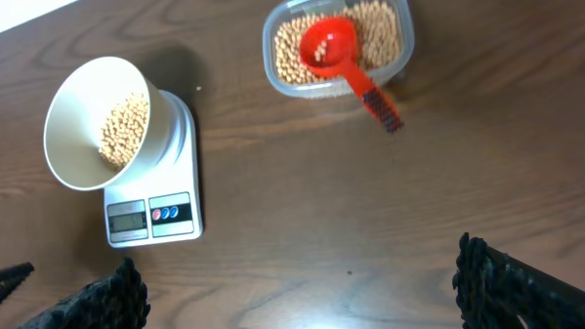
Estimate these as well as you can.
range to the point at 336,41 (centimeters): 36.0
the point at 328,143 camera depth (centimeters): 39.7
the point at 21,56 range from camera (centimeters): 60.3
distance from camera to the point at 295,273 (centimeters): 38.1
true distance the point at 79,23 to the point at 336,41 (centimeters): 50.3
the point at 545,12 depth (centimeters): 35.0
